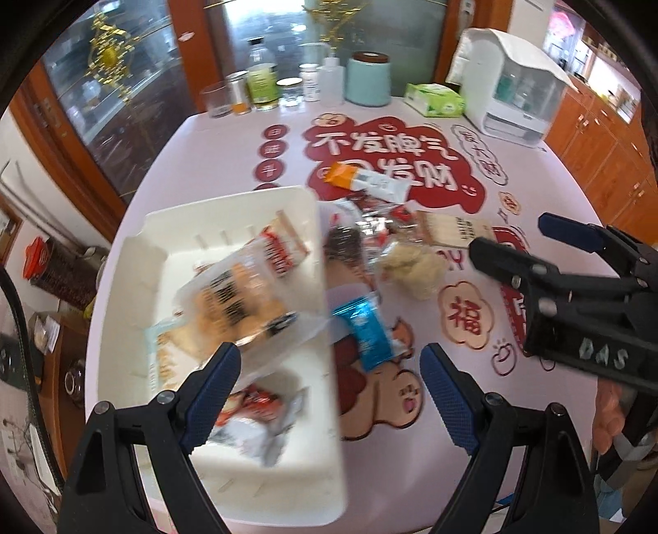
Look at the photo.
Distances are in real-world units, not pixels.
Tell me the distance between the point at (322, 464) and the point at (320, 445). I get 2.3 centimeters.
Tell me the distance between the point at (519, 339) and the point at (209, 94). I get 79.5 centimeters.
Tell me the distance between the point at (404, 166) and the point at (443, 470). I get 46.0 centimeters.
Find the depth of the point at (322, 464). Maybe 21.1 centimeters.
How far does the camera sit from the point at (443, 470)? Somewhere near 19.9 centimeters.
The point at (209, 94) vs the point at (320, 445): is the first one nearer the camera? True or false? false
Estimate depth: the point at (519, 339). Its depth is about 26.2 centimeters.
